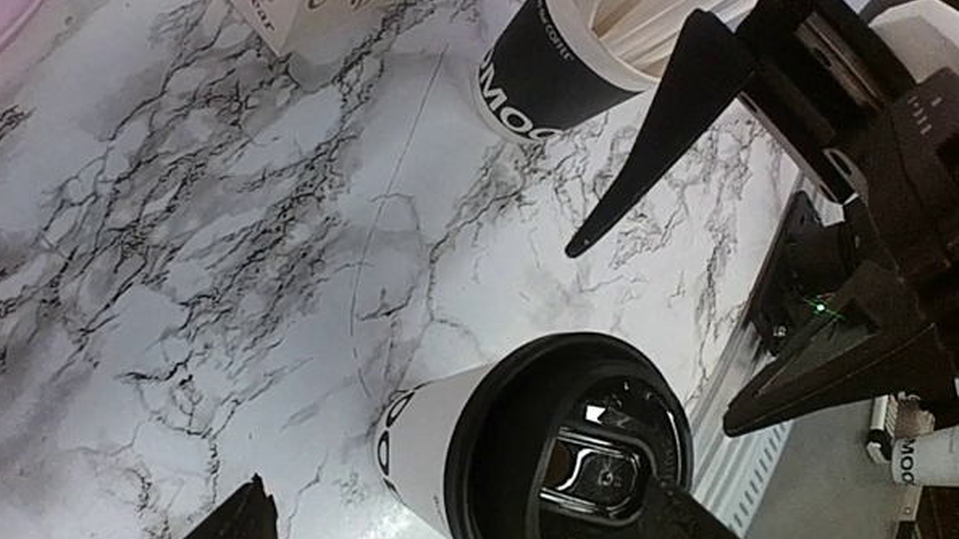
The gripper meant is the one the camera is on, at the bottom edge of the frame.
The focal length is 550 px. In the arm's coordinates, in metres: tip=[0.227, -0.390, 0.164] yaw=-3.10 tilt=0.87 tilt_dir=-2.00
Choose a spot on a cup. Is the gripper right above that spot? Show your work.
Cup: at (548, 75)
Spot straight below the gripper: (292, 448)
Gap right in the picture ≈ 0.098 m
Gap up in the picture ≈ 0.176 m
Picture right, in the arm's axes = (cos(yaw), sin(yaw)) = (cos(-3.10), sin(-3.10)) = (-0.999, -0.042)
Picture up, in the arm's axes = (-sin(yaw), cos(yaw)) = (0.042, -0.999)
Move = gap right × picture right + gap up × picture up = 0.098 × (-0.999, -0.042) + 0.176 × (0.042, -0.999) = (-0.091, -0.180) m
Goal = tip + move = (0.227, -0.390) + (-0.091, -0.180) = (0.136, -0.570) m
Length of the move = √((-0.091)² + (-0.180)²) = 0.202 m
Lined up (within 0.02 m)? 0.202 ≥ 0.02, so no
